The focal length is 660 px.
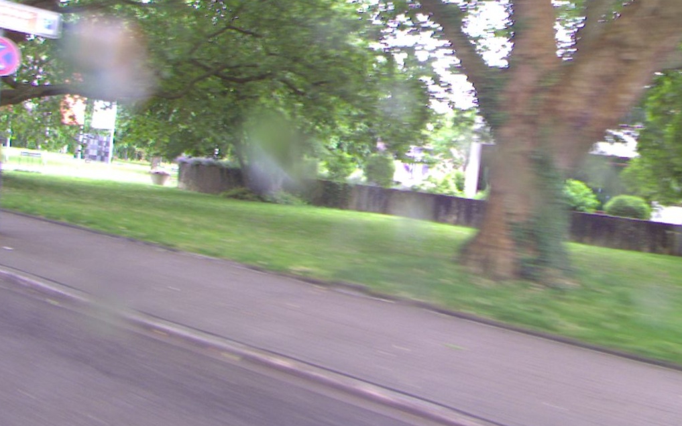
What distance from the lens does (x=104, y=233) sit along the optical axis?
13156 mm

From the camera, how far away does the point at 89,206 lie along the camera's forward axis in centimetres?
1741

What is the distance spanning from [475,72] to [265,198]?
23.2m

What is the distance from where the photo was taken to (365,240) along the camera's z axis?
54.3 ft

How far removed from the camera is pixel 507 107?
9.76 meters

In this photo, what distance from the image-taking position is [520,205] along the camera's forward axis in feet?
31.5

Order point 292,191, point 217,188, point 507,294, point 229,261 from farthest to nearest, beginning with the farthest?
point 217,188
point 292,191
point 229,261
point 507,294

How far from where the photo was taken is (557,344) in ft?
23.4

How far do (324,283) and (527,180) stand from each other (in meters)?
3.30

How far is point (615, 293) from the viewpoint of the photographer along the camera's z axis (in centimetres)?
899

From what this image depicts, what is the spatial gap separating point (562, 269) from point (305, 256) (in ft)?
14.4

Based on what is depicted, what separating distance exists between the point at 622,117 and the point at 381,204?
21.4 m

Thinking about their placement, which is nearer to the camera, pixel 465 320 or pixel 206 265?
pixel 465 320

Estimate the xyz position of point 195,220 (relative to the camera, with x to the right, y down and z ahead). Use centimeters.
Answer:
(-349, 17, 1695)

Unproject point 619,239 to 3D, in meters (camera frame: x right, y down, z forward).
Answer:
(11.39, 1.02, 25.73)

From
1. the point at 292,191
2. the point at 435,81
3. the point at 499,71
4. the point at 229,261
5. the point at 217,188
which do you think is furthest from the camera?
the point at 217,188

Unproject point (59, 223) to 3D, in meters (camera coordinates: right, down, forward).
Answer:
(-5.42, 0.19, 13.93)

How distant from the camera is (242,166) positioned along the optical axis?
3347 cm

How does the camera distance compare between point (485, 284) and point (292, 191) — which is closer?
point (485, 284)

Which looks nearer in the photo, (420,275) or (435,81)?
(420,275)

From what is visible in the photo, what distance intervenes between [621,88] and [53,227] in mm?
10823

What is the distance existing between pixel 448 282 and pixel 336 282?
1.57 metres

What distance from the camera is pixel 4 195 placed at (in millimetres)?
17664
